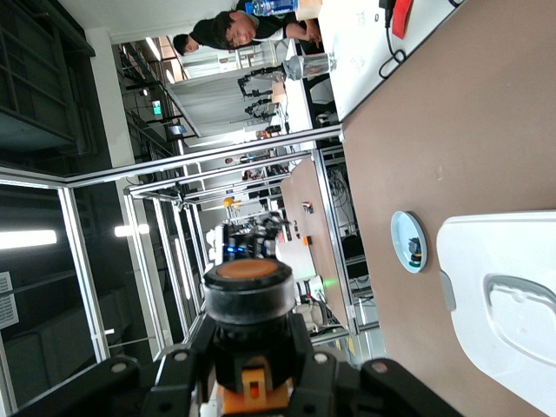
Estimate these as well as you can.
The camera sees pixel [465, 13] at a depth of 587 mm.
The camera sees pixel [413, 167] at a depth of 882 mm.
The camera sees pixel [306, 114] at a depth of 2105 mm.
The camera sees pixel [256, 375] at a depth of 117 mm.
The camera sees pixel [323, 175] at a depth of 2067 mm.
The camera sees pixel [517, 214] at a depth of 372 mm.
